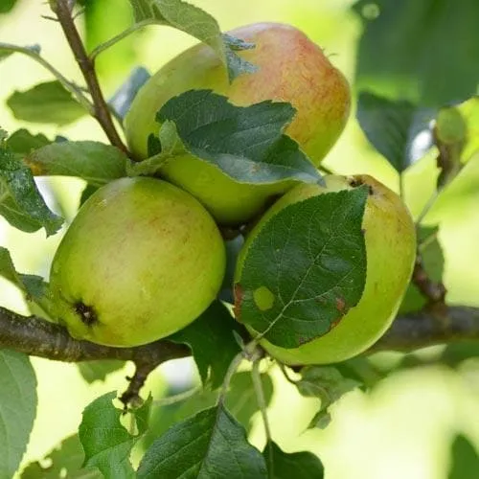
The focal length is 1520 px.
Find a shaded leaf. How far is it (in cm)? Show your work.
Pixel: (237, 138)
Opposite edges: (160, 109), (319, 174)
Apparent size = sqrt((319 - 160)^2 + (174 - 109)^2) = 172 px
True size ≈ 6.0 cm
Depth = focal length * true size / apparent size = 1520 * 6.0 / 172 = 53.0 cm
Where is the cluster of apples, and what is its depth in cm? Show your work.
Pixel: (182, 210)
Opposite edges: (56, 313), (349, 109)
Apparent size = sqrt((349 - 56)^2 + (313 - 109)^2) = 357 px
True size ≈ 13.1 cm
Depth = focal length * true size / apparent size = 1520 * 13.1 / 357 = 55.8 cm
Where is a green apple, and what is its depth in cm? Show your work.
Pixel: (268, 82)
Opposite edges: (136, 157), (333, 67)
Apparent size = sqrt((333 - 136)^2 + (157 - 67)^2) = 217 px
True size ≈ 8.1 cm
Depth = focal length * true size / apparent size = 1520 * 8.1 / 217 = 56.7 cm
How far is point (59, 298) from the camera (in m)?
0.551
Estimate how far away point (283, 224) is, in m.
0.530
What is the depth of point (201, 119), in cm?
53.7
